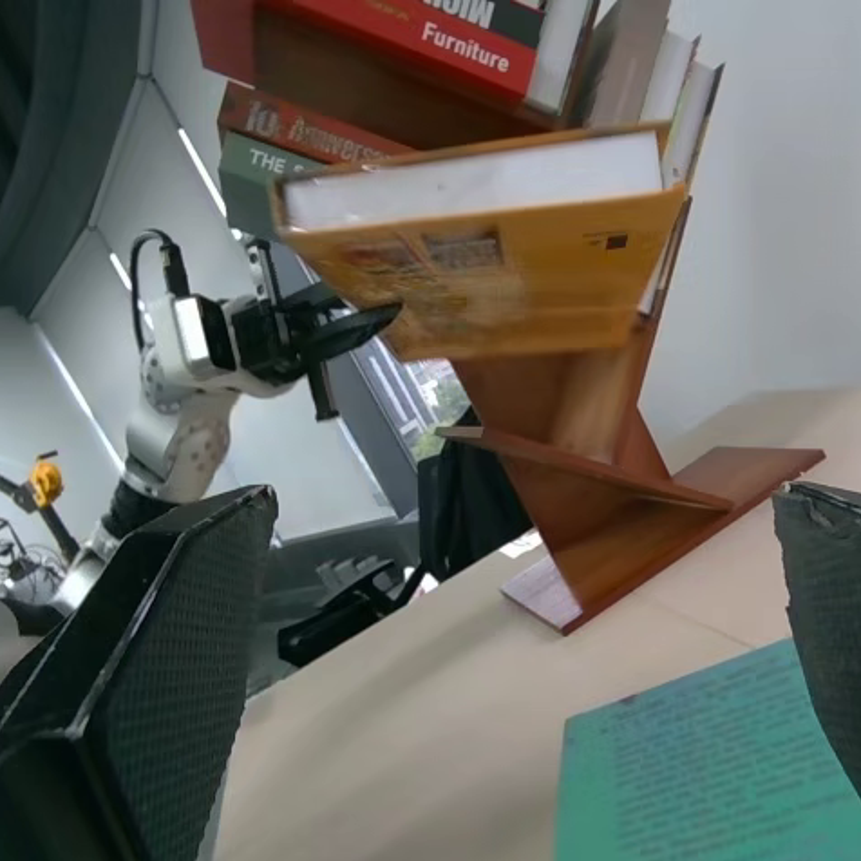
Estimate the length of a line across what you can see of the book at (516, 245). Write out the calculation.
Real span ≈ 17.6 cm
Endpoints: (312, 266), (670, 230)
Span in pixels = √((670 - 312)² + (266 - 230)²) = 360 px
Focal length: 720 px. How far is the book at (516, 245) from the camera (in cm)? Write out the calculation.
Distance = focal length × real span / span in pixels = 720 × 17.6 / 360 = 35.2 cm
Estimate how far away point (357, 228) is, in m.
0.322
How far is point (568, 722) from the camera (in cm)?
41.1
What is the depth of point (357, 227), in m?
0.321
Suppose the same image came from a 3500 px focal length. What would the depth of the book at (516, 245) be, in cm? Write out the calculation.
Distance = focal length × real span / span in pixels = 3500 × 17.6 / 360 = 171.1 cm
